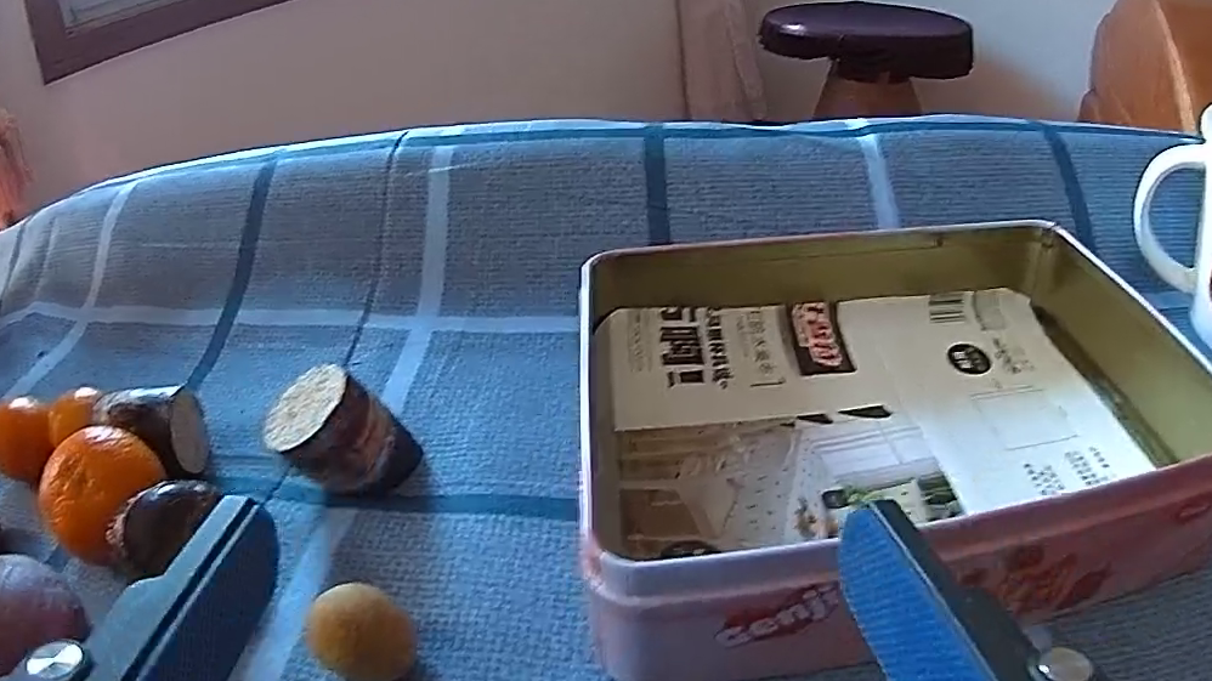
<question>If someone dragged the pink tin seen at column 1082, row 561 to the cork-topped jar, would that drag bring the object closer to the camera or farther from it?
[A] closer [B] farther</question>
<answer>B</answer>
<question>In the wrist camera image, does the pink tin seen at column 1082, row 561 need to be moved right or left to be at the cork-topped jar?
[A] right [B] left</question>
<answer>B</answer>
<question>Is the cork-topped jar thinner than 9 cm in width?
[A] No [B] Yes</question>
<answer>B</answer>
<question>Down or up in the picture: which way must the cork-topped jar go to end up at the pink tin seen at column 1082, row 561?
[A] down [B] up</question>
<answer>A</answer>
